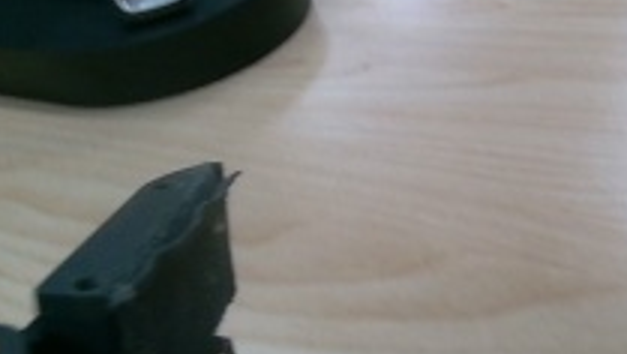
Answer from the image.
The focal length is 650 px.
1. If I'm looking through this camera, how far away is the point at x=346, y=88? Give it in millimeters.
277 millimeters.
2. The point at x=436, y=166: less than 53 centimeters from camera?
Yes.
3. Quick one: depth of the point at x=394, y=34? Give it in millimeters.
305 millimeters.
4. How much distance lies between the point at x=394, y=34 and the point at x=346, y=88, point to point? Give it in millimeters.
48 millimeters.
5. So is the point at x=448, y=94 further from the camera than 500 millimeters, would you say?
No.
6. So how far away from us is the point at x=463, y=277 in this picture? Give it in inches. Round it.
7 inches.
